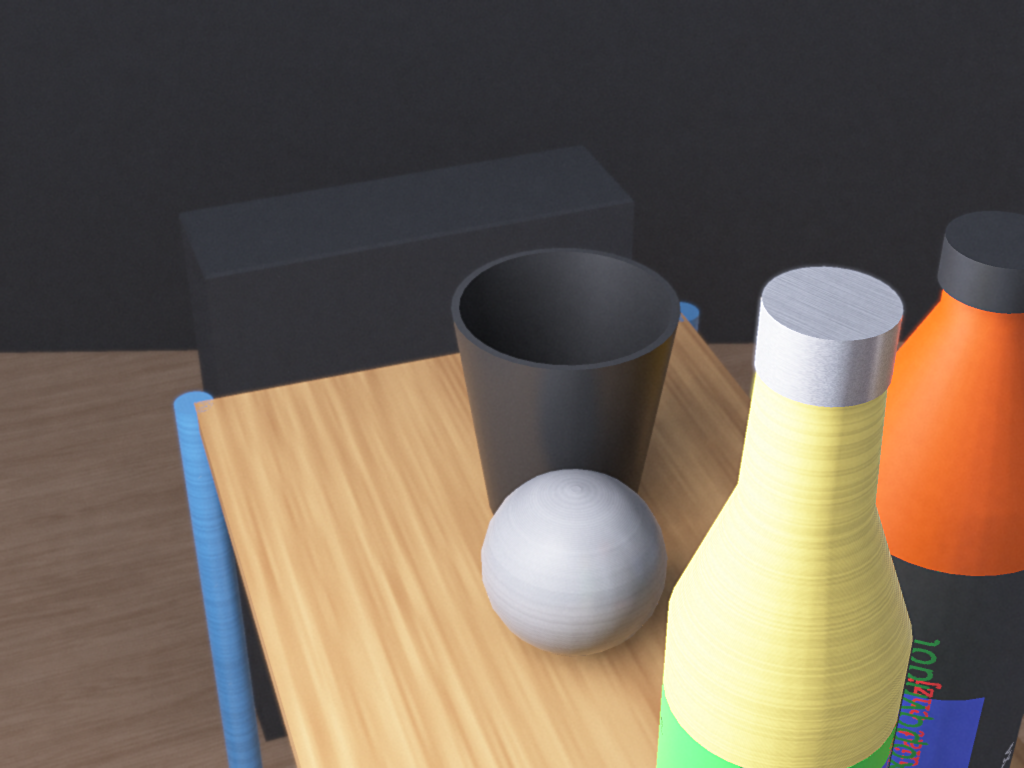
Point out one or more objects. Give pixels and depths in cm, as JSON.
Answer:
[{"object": "bottle", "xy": [797, 553], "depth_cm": 35.9}]

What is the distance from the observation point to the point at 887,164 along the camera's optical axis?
3.184 m

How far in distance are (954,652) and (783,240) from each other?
2.897 metres

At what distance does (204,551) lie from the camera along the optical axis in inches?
29.37

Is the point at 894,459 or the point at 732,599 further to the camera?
the point at 894,459

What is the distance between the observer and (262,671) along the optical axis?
240.4cm

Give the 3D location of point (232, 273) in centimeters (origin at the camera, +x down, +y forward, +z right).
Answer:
(-14.1, 201.3, -35.6)

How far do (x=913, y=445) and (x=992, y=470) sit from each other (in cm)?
2.1

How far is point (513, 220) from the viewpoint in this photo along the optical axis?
2.121 metres

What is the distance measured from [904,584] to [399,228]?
1.708 m

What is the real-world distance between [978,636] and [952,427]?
6.6 cm

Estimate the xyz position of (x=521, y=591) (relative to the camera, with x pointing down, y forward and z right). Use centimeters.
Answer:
(7.1, 54.2, 0.3)

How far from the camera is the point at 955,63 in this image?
3.061m

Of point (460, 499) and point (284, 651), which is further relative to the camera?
point (460, 499)

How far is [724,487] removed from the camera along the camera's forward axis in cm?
65.7

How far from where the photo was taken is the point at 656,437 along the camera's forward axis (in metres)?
0.685

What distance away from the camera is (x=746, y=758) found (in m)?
0.382

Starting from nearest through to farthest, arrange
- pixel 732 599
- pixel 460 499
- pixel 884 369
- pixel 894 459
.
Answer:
1. pixel 884 369
2. pixel 732 599
3. pixel 894 459
4. pixel 460 499
